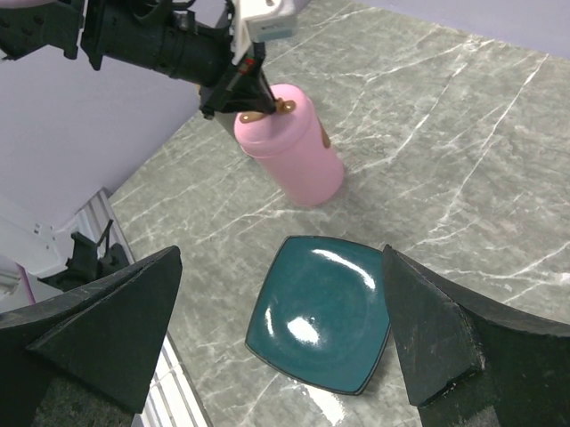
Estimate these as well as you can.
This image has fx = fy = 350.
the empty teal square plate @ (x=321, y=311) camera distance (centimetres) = 46
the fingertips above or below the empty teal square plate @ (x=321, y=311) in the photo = above
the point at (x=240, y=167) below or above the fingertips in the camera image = above
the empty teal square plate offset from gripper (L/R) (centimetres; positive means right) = 4
